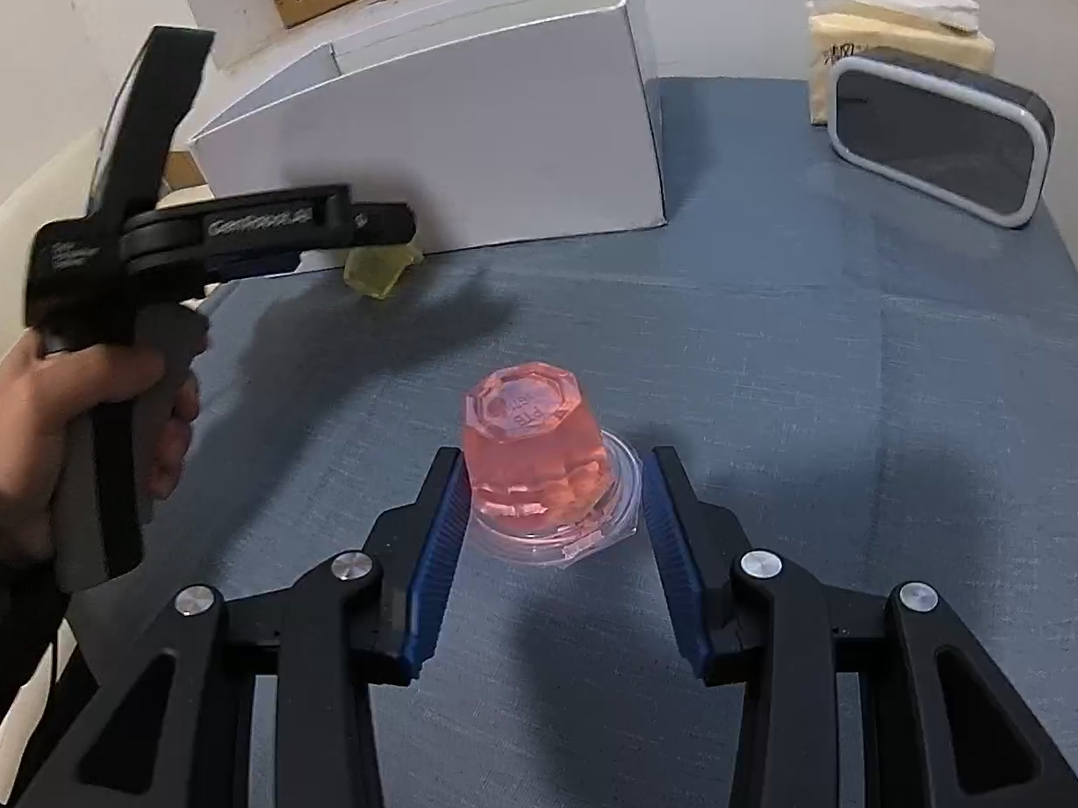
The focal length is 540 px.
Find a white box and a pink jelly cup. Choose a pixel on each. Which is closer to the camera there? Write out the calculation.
White box: pixel (474, 139), depth ≈ 25.9 cm
Pink jelly cup: pixel (535, 455), depth ≈ 12.6 cm
Depths: 12.6 < 25.9
Closer: pink jelly cup
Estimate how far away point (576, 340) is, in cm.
23.7
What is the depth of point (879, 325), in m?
0.196
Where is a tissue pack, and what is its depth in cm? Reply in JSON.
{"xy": [895, 39], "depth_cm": 25.3}
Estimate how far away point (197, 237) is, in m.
0.147
